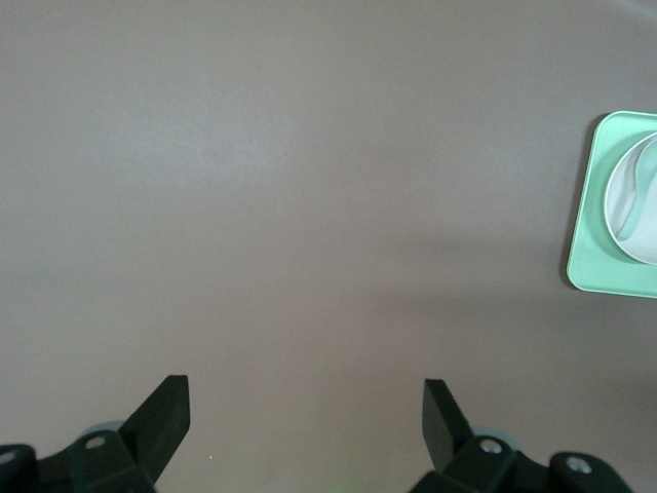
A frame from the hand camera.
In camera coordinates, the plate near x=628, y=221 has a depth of 587 millimetres.
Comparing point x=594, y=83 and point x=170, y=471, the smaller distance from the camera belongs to point x=594, y=83.
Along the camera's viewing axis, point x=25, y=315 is 627 millimetres out.
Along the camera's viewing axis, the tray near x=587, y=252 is 605 millimetres out.
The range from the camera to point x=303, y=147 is 587 millimetres.
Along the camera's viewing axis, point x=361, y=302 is 622 millimetres out.
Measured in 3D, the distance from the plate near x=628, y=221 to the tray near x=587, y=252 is 70 millimetres.
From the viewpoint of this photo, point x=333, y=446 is 659 millimetres away.
